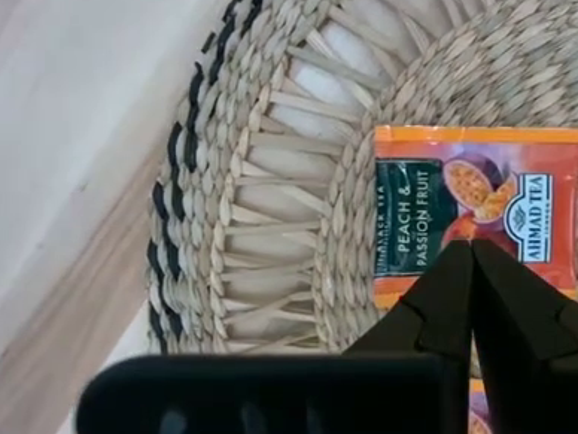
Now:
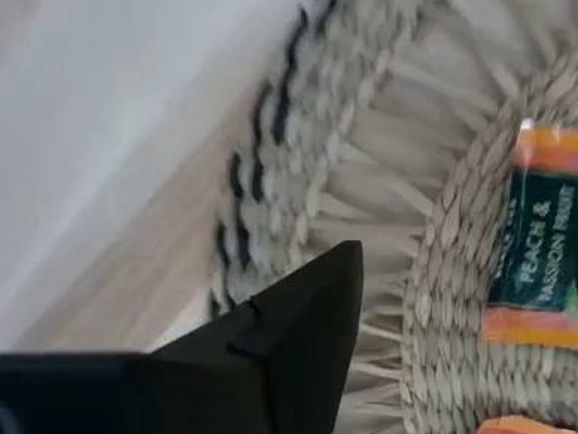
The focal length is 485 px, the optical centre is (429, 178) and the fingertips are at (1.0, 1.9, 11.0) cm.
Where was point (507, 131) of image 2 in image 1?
[370, 134]
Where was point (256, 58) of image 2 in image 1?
[167, 107]
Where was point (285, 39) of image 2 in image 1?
[187, 89]
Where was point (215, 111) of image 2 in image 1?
[141, 146]
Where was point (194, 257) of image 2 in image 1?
[135, 271]
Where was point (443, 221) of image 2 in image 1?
[332, 214]
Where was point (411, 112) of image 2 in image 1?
[293, 131]
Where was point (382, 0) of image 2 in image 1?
[257, 48]
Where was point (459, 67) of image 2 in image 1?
[325, 91]
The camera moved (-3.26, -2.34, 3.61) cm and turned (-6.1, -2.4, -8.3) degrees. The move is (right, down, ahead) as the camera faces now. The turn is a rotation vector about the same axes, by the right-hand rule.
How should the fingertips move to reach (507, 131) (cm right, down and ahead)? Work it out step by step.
In image 1: (370, 134)
Lens distortion: small
With the camera's turn undone = (370, 134) rotated by (6.1, 2.4, 8.3) degrees = (400, 75)
Parallax in x = 400 - 507 = -107 px
Pixels from centre = 400 - 429 = -29 px
Depth = (focal length × move right - pixels from centre × move ahead) / parallax = (485 × (-3.26) - (-29) × 3.61) / (-107) = (-1581.1 - (-104.69)) / (-107) = -1476.41 / (-107) = 13.8 cm
Right of the camera = (x - centre x) × depth / focal length = (507 - 429) × 13.8 / 485 = 2.2 cm
Down from the camera = (y - centre y) × depth / focal length = (131 - 178) × 13.8 / 485 = -1.3 cm
Offset = (right, down, depth) - fingertips = (2.2, -1.3, 13.8) - (1.0, 1.9, 11.0) = (1.2, -3.2, 2.8) cm
Between the fingers? no
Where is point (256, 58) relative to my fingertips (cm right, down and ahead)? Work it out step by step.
In image 1: (167, 107)
Lens distortion: small
With the camera's turn undone = (167, 107) rotated by (6.1, 2.4, 8.3) degrees = (203, 19)
Parallax in x = 203 - 256 = -53 px
Pixels from centre = 203 - 429 = -226 px
Depth = (focal length × move right - pixels from centre × move ahead) / parallax = (485 × (-3.26) - (-226) × 3.61) / (-53) = (-1581.1 - (-815.86)) / (-53) = -765.24 / (-53) = 14.4 cm
Right of the camera = (x - centre x) × depth / focal length = (256 - 429) × 14.4 / 485 = -5.1 cm
Down from the camera = (y - centre y) × depth / focal length = (58 - 178) × 14.4 / 485 = -3.6 cm
Offset = (right, down, depth) - fingertips = (-5.1, -3.6, 14.4) - (1.0, 1.9, 11.0) = (-6.1, -5.5, 3.4) cm
Between the fingers? no
